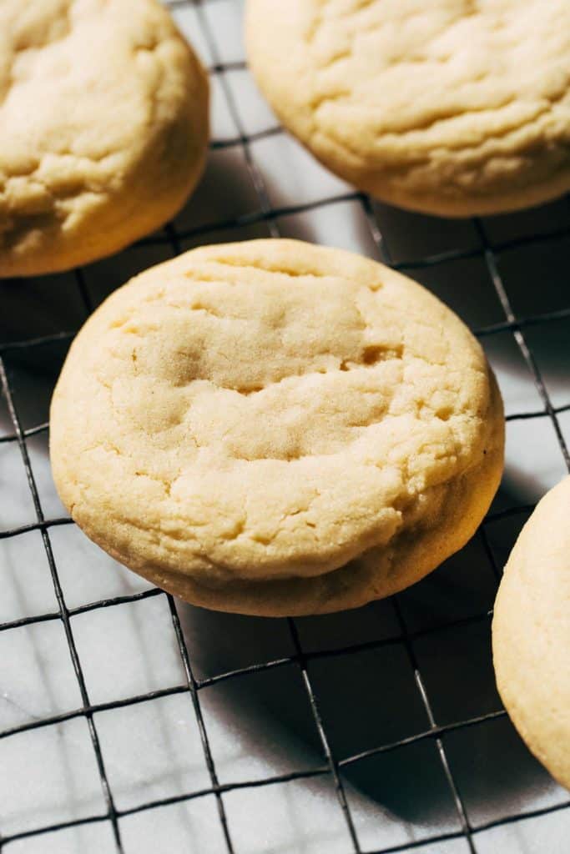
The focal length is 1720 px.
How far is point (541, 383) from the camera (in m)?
0.332
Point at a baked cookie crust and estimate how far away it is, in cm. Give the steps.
Position in the image: (276, 428)
Edges: (54, 414), (501, 441)
Size in the image = √((501 - 54)² + (441 - 414)²) = 448 px
Physical size ≈ 7.8 cm
Distance = focal length × physical size / size in the image = 1720 × 7.8 / 448 = 29.9 cm
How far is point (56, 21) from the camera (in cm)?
33.2
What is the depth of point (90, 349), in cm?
30.4
